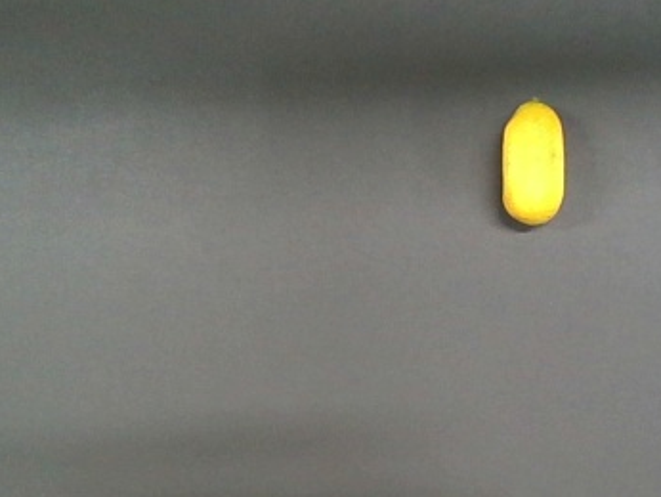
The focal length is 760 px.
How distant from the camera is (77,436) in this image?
617 mm

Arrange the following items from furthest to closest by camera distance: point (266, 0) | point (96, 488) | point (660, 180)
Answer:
point (96, 488)
point (266, 0)
point (660, 180)

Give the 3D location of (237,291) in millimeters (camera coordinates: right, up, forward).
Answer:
(-70, -34, 593)

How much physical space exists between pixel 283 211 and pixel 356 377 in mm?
138

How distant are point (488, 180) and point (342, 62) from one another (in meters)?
0.137

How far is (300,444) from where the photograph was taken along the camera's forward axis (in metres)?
0.591

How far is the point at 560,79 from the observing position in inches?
21.75

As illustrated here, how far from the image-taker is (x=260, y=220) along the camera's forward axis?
58.7 cm

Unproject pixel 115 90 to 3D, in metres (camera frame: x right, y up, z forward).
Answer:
(-0.156, 0.114, 0.600)

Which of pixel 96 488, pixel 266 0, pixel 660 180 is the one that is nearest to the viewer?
pixel 660 180

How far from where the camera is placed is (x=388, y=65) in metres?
0.569

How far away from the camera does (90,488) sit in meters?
0.619

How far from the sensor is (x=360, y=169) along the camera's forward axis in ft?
1.885

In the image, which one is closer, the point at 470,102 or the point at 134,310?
the point at 470,102

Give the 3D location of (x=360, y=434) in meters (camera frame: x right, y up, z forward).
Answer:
(0.023, -0.145, 0.584)

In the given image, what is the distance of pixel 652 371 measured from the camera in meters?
0.547

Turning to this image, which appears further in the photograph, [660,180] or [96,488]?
[96,488]

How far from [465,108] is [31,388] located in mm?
399

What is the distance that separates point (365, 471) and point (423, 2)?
0.354m

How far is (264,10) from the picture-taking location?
22.83 inches

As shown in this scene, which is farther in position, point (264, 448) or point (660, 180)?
point (264, 448)

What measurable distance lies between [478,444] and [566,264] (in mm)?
154

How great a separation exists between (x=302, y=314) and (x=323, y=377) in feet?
0.169
